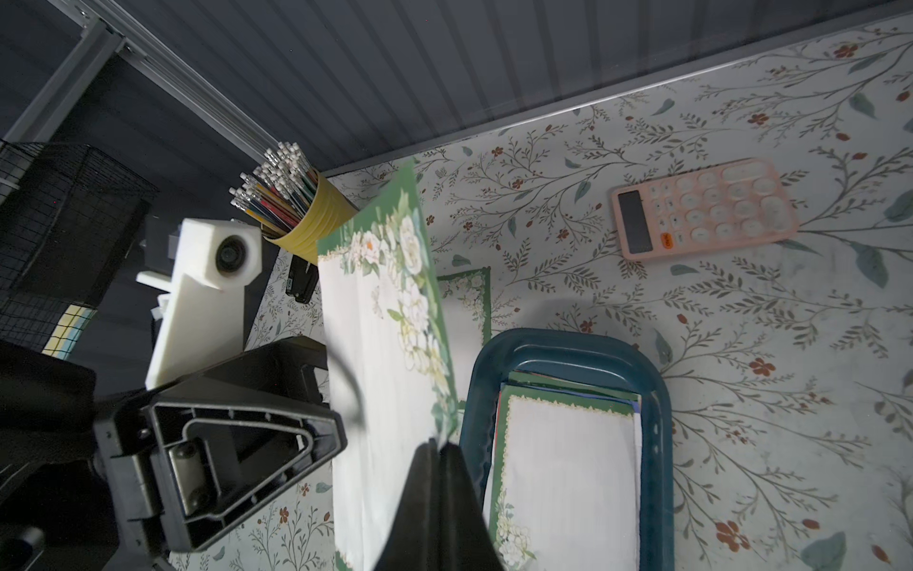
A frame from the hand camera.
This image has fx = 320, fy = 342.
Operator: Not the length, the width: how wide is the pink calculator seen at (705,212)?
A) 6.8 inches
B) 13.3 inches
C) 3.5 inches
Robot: C) 3.5 inches
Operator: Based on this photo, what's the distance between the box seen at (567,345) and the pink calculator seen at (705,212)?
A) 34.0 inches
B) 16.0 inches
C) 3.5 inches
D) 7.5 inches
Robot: D) 7.5 inches
